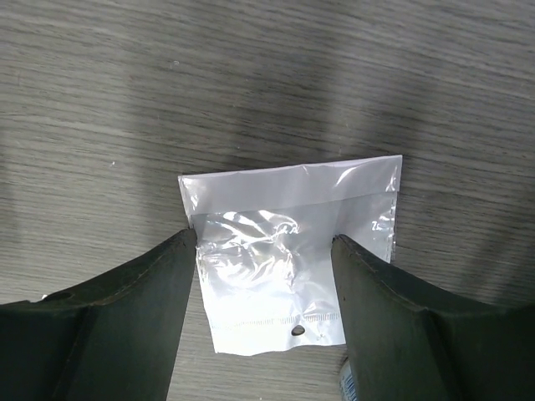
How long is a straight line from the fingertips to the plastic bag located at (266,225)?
0.7 centimeters.
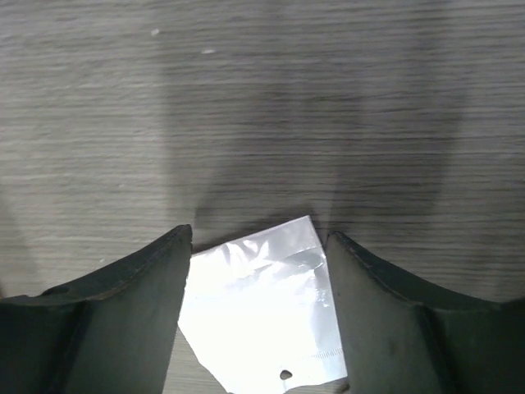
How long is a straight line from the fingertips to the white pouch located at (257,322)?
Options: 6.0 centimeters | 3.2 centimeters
6.0 centimeters
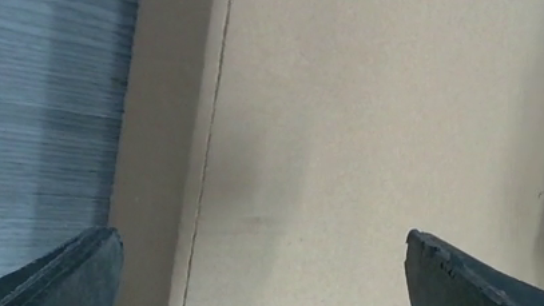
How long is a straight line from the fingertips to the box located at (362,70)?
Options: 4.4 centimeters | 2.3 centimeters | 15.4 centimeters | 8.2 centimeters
8.2 centimeters
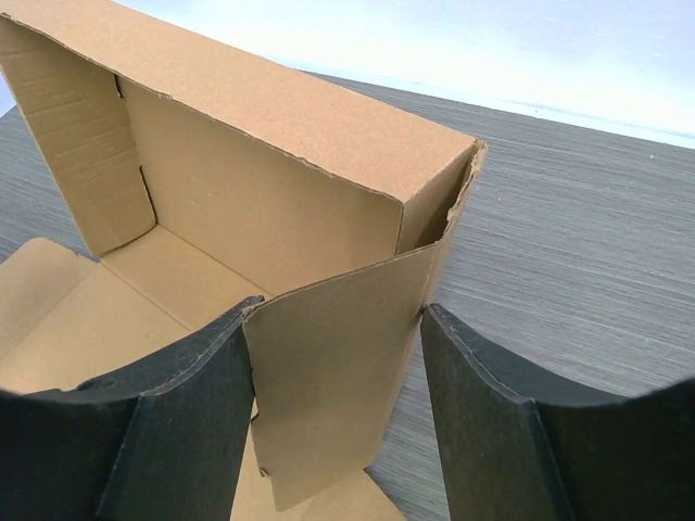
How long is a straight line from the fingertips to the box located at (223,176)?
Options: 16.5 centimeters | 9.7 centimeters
16.5 centimeters
